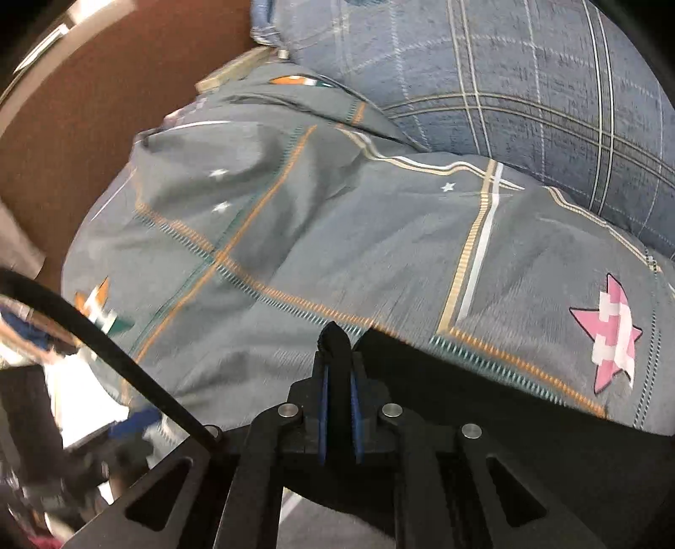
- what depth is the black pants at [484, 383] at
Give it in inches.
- 4.8 inches, roughly.
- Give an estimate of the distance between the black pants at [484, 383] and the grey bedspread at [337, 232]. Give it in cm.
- 18.9 centimeters or so.
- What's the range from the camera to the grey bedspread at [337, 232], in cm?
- 25.3 centimeters from the camera.
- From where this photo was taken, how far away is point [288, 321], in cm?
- That's 21.7 centimeters.
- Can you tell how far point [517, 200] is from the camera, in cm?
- Around 18.4 centimeters.
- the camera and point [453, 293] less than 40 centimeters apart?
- yes
